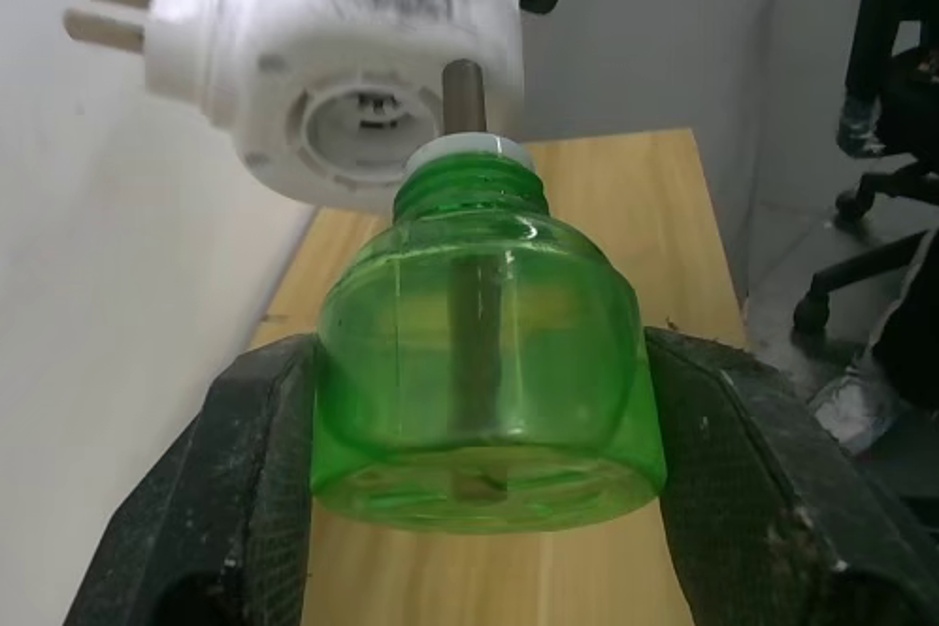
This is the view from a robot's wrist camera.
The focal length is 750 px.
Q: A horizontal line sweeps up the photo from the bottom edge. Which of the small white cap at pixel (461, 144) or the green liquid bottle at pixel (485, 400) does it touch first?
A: The green liquid bottle
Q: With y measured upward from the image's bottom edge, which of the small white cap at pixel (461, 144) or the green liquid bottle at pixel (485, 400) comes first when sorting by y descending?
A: The small white cap
